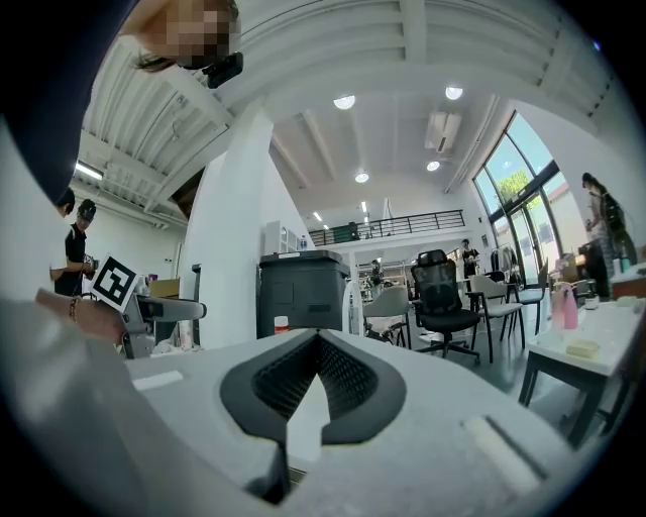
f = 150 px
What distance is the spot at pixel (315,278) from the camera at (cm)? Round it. 85
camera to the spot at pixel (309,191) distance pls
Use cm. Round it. 693
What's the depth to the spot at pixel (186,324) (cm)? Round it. 58
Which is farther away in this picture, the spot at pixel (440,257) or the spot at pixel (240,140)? spot at pixel (440,257)
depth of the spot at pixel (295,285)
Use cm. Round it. 86
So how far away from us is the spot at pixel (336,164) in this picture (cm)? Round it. 585
